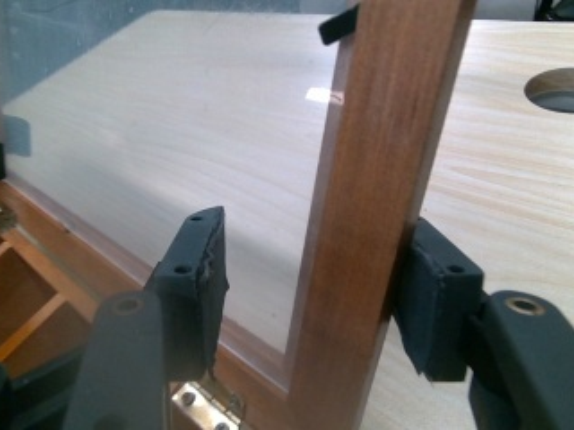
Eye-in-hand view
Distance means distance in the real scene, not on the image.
Point 34,205 lies at a distance from point 275,407 of about eighteen centimetres.
Judging by eye, point 275,407 is ten centimetres from the camera.
Given point 11,142 and point 178,371, the farther one from the lens is point 11,142.
